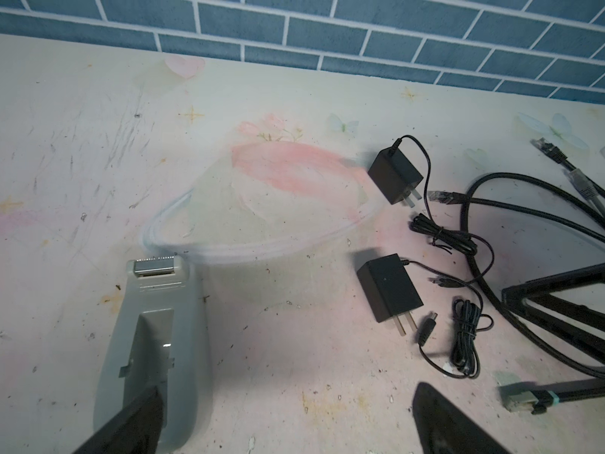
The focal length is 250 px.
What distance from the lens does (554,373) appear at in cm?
24.5

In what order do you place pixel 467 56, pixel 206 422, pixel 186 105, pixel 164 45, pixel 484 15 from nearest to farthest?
pixel 206 422 → pixel 186 105 → pixel 164 45 → pixel 484 15 → pixel 467 56

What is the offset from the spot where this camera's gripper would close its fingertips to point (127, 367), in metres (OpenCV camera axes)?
(-0.096, 0.018, 0.047)

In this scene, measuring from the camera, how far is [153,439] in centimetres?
7.6

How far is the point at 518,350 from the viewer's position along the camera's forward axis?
24.8 centimetres

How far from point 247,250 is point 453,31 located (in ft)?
1.489

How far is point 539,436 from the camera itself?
0.213m

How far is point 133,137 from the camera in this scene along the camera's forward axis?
0.922 feet

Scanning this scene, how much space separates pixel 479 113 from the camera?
0.444 meters

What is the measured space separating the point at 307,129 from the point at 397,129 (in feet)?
0.440

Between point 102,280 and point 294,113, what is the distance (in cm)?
28.6

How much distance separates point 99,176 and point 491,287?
421mm

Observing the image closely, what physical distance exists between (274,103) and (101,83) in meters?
0.214

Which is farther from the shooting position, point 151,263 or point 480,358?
point 480,358

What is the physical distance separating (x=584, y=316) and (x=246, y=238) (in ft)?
0.926

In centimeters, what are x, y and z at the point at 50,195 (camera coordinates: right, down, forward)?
(-24.0, -2.8, 22.8)

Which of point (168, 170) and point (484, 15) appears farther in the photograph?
point (484, 15)

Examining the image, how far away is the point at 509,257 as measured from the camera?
1.003 feet

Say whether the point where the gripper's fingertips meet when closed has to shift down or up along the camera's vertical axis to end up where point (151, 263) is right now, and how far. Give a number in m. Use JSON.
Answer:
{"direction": "up", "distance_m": 0.034}

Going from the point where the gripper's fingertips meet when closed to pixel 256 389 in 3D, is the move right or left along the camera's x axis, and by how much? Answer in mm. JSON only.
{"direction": "left", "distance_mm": 28}

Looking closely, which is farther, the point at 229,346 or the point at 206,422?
the point at 229,346

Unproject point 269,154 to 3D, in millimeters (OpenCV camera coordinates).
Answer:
(-42, -79, 309)

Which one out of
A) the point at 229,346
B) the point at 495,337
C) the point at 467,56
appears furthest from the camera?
the point at 467,56

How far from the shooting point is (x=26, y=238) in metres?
0.204

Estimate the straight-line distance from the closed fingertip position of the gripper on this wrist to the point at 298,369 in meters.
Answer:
0.119

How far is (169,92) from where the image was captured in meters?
0.328

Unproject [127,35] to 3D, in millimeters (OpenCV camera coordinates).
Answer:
(-258, -260, 378)
